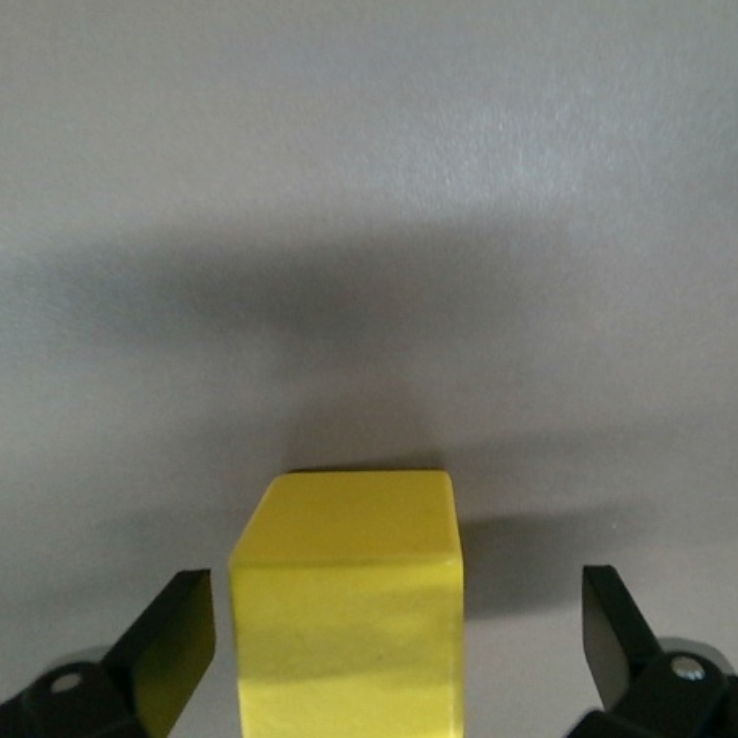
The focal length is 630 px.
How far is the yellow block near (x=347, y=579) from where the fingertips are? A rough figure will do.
4 cm.
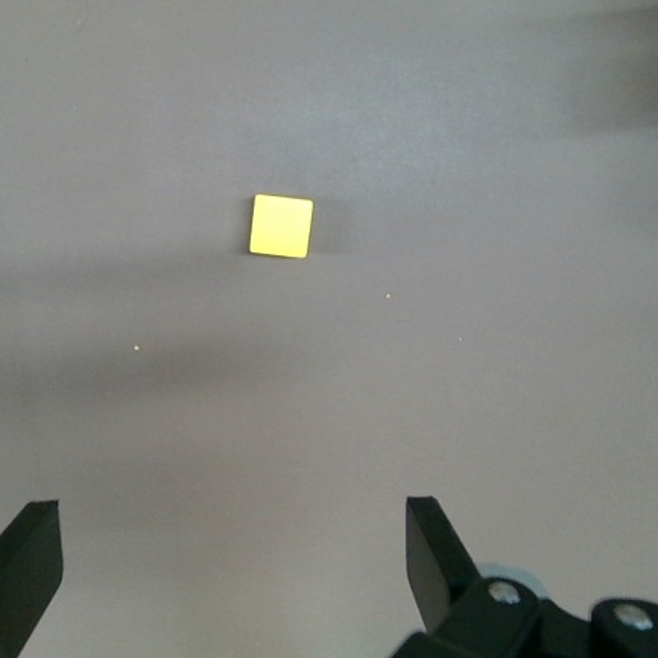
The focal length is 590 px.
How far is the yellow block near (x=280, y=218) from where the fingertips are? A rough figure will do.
36 cm.
